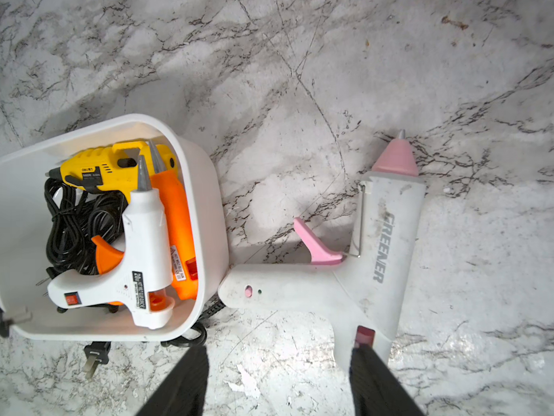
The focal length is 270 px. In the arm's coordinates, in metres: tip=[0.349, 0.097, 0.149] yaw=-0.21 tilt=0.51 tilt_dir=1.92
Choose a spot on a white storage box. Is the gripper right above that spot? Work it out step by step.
White storage box: at (12, 204)
Where the gripper would land: (322, 280)
Error right in the picture ≈ -0.323 m
Error up in the picture ≈ 0.050 m
Picture right, in the arm's axes = (cos(yaw), sin(yaw)) = (cos(-0.21), sin(-0.21)) = (0.978, -0.208)
Picture up, in the arm's axes = (-sin(yaw), cos(yaw)) = (0.208, 0.978)
Move = error right · picture right + error up · picture up = -0.323 · (0.978, -0.208) + 0.050 · (0.208, 0.978) = (-0.305, 0.116) m
New position = tip + move = (0.349, 0.097) + (-0.305, 0.116) = (0.044, 0.213) m
Distance to move = √((-0.305)² + 0.116²) = 0.326 m
Lined up (within 0.02 m)? 0.326 ≥ 0.02, so no
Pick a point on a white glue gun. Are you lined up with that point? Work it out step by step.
White glue gun: at (348, 286)
Where the gripper would land: (322, 280)
Error right in the picture ≈ 0.019 m
Error up in the picture ≈ -0.001 m
Picture right, in the arm's axes = (cos(yaw), sin(yaw)) = (cos(-0.21), sin(-0.21)) = (0.978, -0.208)
Picture up, in the arm's axes = (-sin(yaw), cos(yaw)) = (0.208, 0.978)
Move = error right · picture right + error up · picture up = 0.019 · (0.978, -0.208) + (-0.001) · (0.208, 0.978) = (0.018, -0.005) m
New position = tip + move = (0.349, 0.097) + (0.018, -0.005) = (0.367, 0.092) m
Distance to move = √(0.018² + (-0.005)²) = 0.019 m
Lined up (within 0.02 m)? 0.019 < 0.02, so yes
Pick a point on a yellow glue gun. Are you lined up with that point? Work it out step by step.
Yellow glue gun: at (99, 169)
Where the gripper would land: (322, 280)
Error right in the picture ≈ -0.194 m
Error up in the picture ≈ 0.079 m
Picture right, in the arm's axes = (cos(yaw), sin(yaw)) = (cos(-0.21), sin(-0.21)) = (0.978, -0.208)
Picture up, in the arm's axes = (-sin(yaw), cos(yaw)) = (0.208, 0.978)
Move = error right · picture right + error up · picture up = -0.194 · (0.978, -0.208) + 0.079 · (0.208, 0.978) = (-0.173, 0.118) m
New position = tip + move = (0.349, 0.097) + (-0.173, 0.118) = (0.176, 0.215) m
Distance to move = √((-0.173)² + 0.118²) = 0.209 m
Lined up (within 0.02 m)? 0.209 ≥ 0.02, so no
